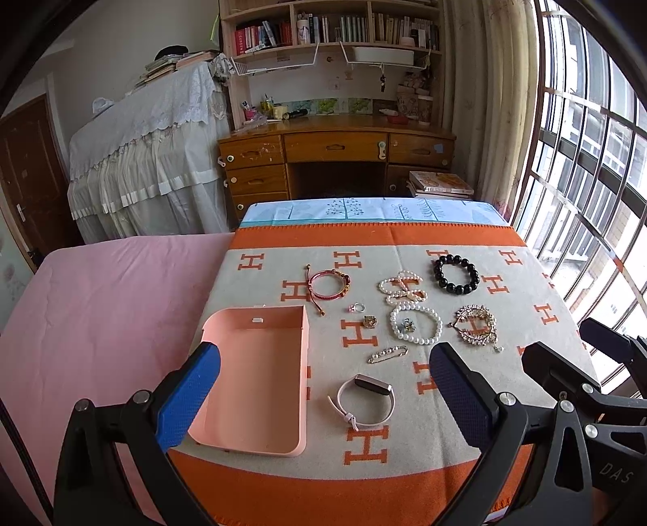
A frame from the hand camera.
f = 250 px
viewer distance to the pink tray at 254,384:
276 millimetres.
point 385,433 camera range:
226 millimetres.
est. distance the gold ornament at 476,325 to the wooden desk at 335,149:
1020 millimetres.
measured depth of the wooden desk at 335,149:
1068 millimetres.
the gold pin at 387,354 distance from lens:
297 millimetres.
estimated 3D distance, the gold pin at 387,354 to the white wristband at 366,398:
65 millimetres.
